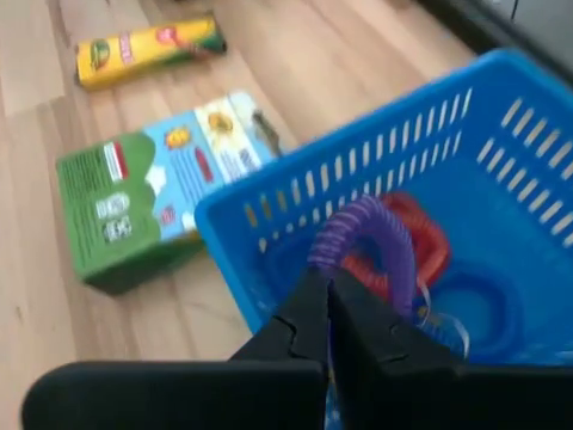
Input: Of the spot at pixel [398, 339] and the spot at pixel [554, 147], which has the smaller depth?
Output: The spot at pixel [398, 339], it seems.
Input: Quick one: depth of the spot at pixel [402, 375]?
Output: The camera is 0.054 m from the spot at pixel [402, 375].
Input: What distance is the spot at pixel [506, 239] from the camera at?
Output: The spot at pixel [506, 239] sits about 0.182 m away.
